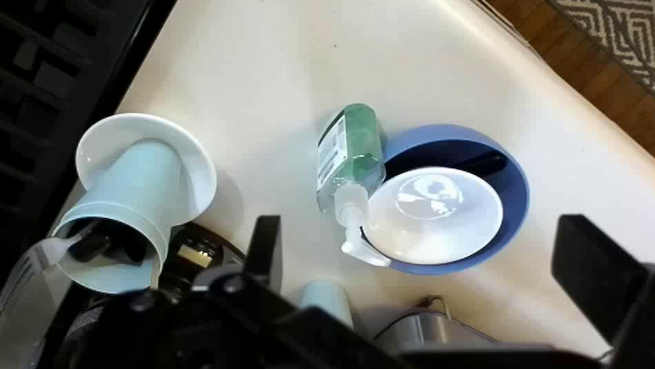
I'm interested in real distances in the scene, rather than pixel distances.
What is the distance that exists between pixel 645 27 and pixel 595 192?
3.638 ft

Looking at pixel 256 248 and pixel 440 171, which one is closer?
pixel 256 248

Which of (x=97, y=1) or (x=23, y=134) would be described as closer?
(x=97, y=1)

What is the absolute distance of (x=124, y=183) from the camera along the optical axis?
435 mm

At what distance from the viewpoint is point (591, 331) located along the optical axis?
69.0 centimetres

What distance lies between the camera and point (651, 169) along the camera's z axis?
551 mm

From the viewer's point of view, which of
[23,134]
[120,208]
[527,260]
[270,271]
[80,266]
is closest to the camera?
[270,271]

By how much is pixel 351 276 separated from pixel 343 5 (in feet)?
1.097

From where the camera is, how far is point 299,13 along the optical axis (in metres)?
0.443

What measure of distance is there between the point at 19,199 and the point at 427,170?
16.35 inches

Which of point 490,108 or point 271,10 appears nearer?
point 271,10

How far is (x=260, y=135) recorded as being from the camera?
20.26 inches

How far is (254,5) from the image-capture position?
0.438 m

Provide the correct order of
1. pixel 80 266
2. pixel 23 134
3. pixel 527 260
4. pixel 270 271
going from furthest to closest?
pixel 527 260
pixel 23 134
pixel 80 266
pixel 270 271

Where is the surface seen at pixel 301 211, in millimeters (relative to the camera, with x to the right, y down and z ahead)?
(-29, 30, 574)

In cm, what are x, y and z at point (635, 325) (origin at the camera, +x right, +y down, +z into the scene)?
(5.6, 2.6, 9.4)

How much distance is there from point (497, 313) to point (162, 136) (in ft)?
1.566

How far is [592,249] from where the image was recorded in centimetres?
13.8

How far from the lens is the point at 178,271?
56.2 centimetres

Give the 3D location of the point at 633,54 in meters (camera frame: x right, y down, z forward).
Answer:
(0.867, -0.369, 1.438)

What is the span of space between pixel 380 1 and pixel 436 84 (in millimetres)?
98

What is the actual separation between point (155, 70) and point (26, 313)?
0.359 meters

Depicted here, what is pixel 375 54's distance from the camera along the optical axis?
1.527 ft
